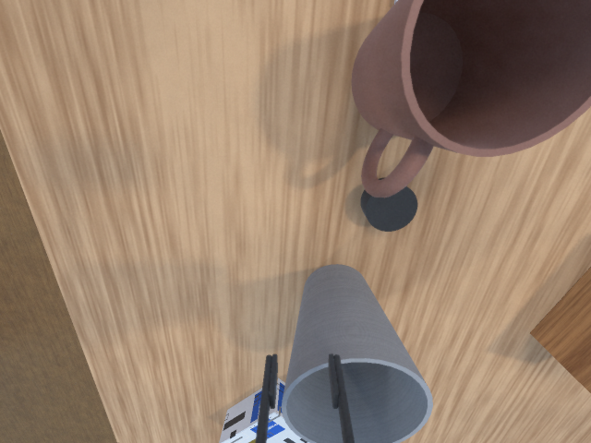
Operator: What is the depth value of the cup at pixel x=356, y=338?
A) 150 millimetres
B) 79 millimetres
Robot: A
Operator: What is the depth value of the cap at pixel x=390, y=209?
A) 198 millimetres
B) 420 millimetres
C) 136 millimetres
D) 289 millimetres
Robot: A
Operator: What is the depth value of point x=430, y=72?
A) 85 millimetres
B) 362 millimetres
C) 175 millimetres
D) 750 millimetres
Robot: C
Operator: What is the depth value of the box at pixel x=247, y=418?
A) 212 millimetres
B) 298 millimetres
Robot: B
